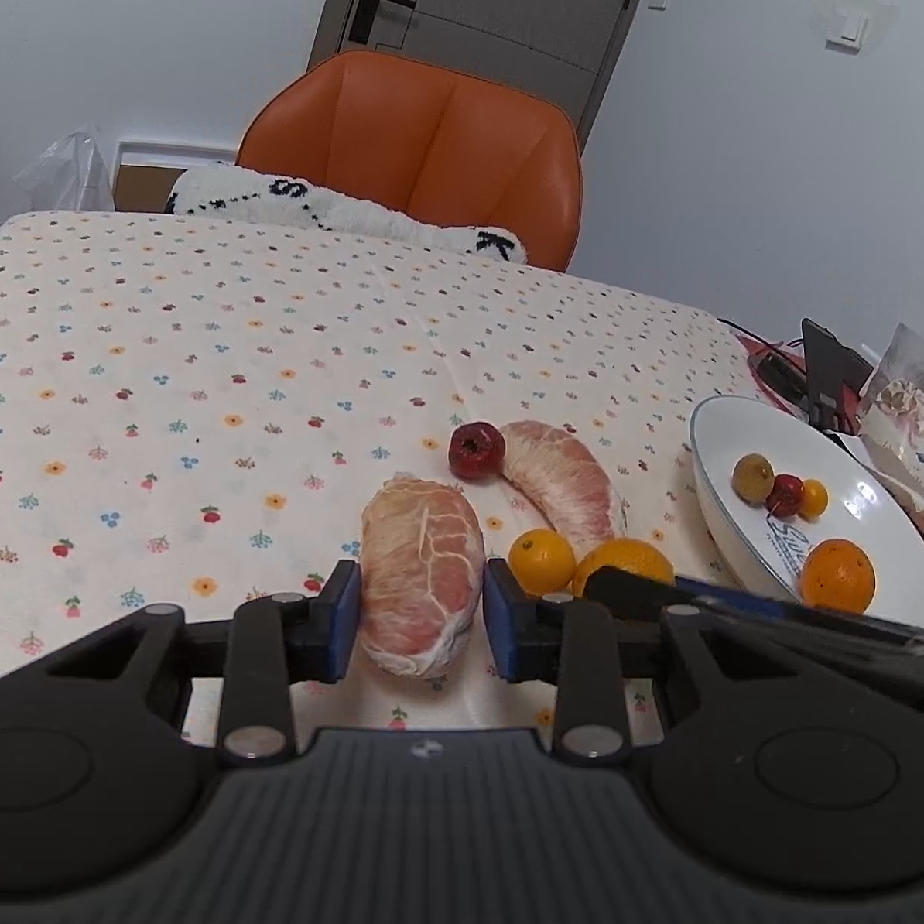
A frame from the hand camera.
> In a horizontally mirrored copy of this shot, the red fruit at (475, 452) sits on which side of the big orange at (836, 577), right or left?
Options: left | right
right
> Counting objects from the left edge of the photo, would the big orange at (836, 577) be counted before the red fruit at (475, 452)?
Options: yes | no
no
